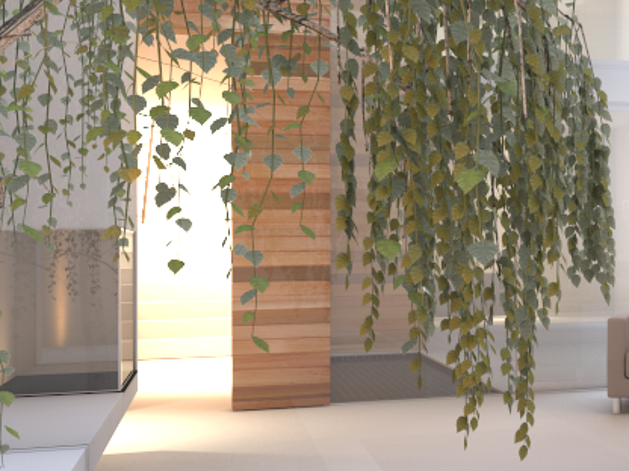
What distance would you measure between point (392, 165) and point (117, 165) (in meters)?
2.53

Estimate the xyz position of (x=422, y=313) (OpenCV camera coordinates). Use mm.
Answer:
(128, 94, 1579)

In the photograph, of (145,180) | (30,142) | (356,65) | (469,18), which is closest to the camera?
(469,18)

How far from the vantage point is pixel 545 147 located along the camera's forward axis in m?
1.64

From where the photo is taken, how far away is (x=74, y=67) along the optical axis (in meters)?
4.02

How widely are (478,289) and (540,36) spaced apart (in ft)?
1.59

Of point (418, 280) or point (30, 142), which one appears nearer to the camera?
point (418, 280)

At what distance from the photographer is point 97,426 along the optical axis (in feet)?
13.2

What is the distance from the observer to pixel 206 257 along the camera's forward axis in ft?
13.2

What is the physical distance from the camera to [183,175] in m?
4.04

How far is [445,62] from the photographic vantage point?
1.74m

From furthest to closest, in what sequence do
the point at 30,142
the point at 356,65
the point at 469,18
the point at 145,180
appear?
the point at 145,180 → the point at 30,142 → the point at 356,65 → the point at 469,18

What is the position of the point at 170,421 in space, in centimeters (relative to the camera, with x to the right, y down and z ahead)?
(-39, 55, 402)

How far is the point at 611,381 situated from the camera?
4.12 meters

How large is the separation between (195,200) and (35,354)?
600 millimetres

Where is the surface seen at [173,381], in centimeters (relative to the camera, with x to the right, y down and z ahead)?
(-38, 43, 403)

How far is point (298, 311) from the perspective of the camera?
4052 mm

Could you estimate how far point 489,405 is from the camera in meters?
4.08

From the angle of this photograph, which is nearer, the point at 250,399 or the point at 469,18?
the point at 469,18

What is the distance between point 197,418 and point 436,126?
256cm

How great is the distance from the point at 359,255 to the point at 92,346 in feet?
2.53

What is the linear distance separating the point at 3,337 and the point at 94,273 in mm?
285

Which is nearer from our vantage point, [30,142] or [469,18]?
[469,18]
